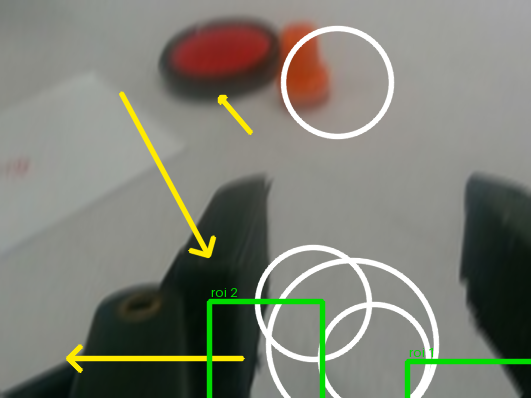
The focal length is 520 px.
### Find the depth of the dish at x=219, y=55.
283 millimetres

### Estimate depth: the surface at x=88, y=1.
392 millimetres

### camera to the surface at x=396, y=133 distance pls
233 millimetres

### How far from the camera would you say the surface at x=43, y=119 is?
284 millimetres

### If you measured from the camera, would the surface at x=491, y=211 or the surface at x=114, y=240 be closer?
the surface at x=491, y=211

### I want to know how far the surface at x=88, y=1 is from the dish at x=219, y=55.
166 millimetres

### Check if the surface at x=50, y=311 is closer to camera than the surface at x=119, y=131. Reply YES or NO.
YES

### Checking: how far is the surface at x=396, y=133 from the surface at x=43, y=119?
184 millimetres

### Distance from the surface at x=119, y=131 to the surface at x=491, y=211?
217 millimetres

